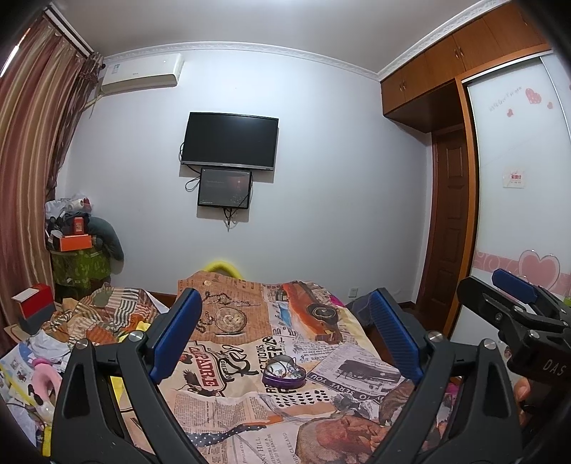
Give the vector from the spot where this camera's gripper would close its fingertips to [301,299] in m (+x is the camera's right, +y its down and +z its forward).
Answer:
(0.076, 0.308, 0.918)

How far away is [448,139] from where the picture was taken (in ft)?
5.545

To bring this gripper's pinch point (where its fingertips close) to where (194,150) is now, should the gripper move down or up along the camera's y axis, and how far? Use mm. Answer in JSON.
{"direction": "up", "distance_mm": 646}

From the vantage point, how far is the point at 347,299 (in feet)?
6.503

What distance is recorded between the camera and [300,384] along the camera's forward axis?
42.0cm

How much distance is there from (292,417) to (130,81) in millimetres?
2406

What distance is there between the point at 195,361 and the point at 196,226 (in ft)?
4.323

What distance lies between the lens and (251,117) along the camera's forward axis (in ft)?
5.125

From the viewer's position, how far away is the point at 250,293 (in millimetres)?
1026

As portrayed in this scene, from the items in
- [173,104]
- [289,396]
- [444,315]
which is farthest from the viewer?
[444,315]

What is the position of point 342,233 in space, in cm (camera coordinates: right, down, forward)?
(50.0, 3.1, 189.0)

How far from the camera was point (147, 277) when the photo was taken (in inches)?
61.65

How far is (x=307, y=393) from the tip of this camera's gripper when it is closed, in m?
0.426

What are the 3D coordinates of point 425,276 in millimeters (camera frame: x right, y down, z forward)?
(1508, 494, 1988)

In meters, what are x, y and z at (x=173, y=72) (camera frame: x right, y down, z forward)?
(-0.945, -1.333, 1.309)

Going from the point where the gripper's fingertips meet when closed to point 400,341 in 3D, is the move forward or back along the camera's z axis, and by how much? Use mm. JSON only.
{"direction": "back", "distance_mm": 47}

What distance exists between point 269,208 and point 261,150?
0.465 metres

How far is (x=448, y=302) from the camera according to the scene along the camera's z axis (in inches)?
62.80

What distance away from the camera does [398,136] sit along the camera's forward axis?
192.4cm

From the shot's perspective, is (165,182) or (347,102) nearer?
(165,182)

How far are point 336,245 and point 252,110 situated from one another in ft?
4.496

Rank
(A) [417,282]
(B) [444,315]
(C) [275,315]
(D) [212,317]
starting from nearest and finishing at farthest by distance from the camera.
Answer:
(D) [212,317] → (C) [275,315] → (B) [444,315] → (A) [417,282]

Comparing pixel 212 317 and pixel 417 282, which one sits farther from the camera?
pixel 417 282

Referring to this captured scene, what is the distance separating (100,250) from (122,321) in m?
0.844

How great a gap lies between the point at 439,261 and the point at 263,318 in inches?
76.24

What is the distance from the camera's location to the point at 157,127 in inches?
57.90

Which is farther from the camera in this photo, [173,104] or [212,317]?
[173,104]
